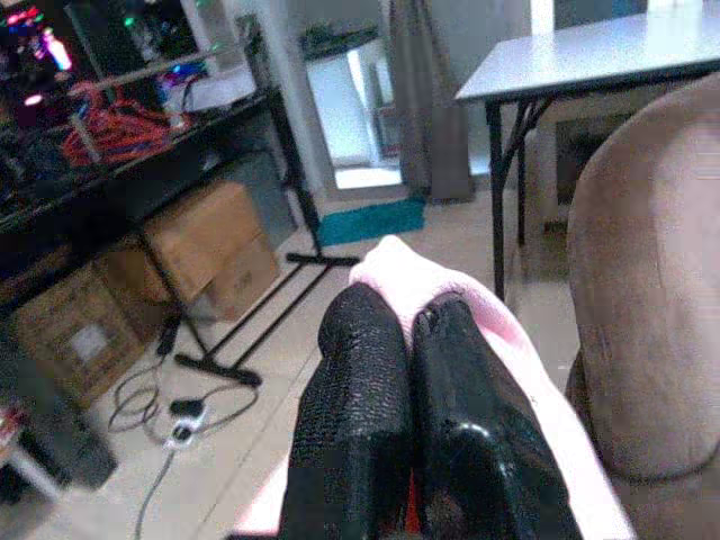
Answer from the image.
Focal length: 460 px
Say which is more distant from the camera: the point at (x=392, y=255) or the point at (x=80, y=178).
the point at (x=80, y=178)
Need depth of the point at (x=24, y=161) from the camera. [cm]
roughly 121.0 cm
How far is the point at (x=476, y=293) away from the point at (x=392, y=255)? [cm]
roughly 1.9 cm
